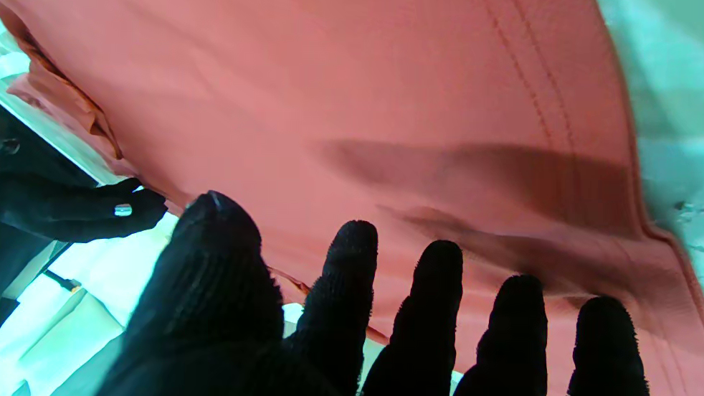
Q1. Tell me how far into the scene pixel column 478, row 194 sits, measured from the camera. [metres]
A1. 0.131 m, roughly.

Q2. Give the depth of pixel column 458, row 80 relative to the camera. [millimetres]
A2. I'd estimate 101 mm.

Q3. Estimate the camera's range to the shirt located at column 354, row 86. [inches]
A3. 4.9 in from the camera.

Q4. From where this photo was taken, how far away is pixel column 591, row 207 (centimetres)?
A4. Approximately 10.9 cm.

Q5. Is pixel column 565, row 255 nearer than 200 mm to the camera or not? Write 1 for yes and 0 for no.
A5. 1

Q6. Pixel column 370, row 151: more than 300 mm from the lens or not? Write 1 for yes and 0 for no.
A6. 0

